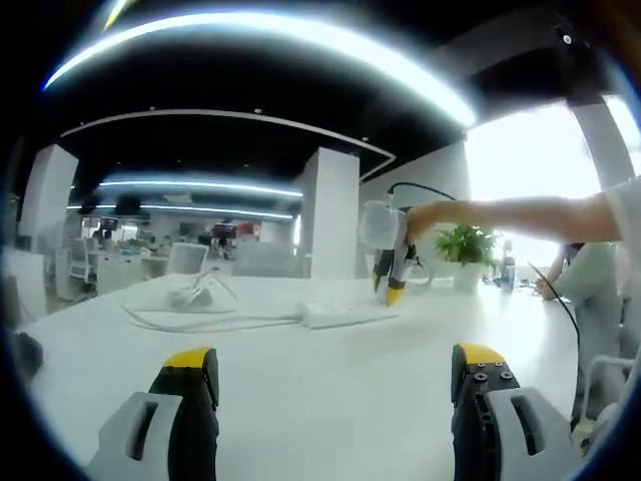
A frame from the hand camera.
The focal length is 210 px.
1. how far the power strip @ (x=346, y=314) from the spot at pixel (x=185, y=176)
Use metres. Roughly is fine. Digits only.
4.95
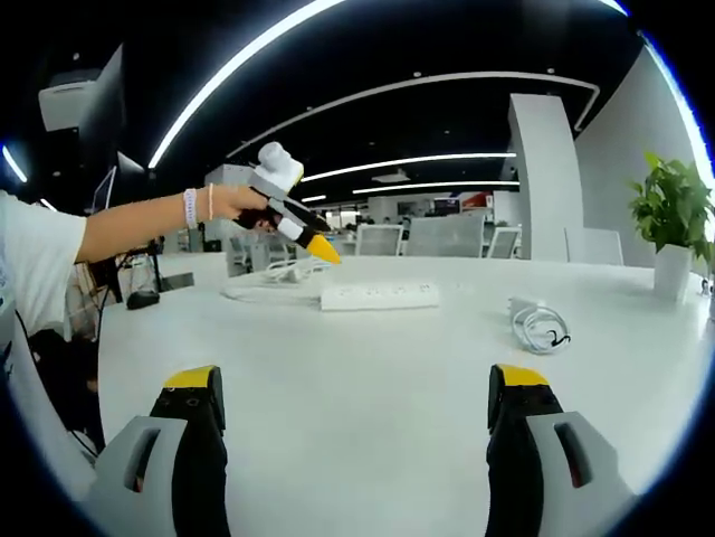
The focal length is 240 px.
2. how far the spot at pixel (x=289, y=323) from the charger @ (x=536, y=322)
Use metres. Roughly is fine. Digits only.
0.36
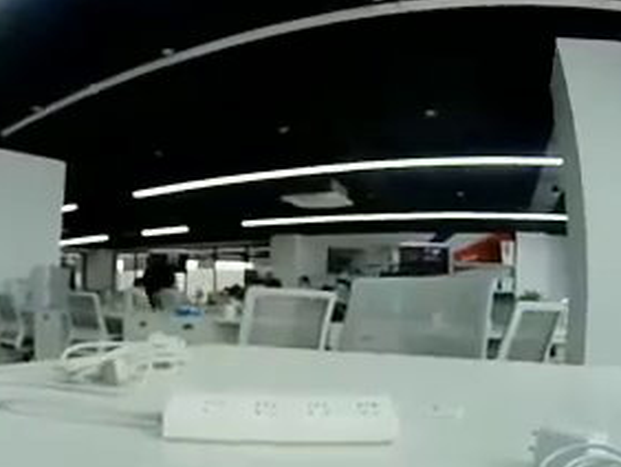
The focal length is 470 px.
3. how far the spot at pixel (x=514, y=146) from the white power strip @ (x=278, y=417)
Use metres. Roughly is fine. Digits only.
4.53
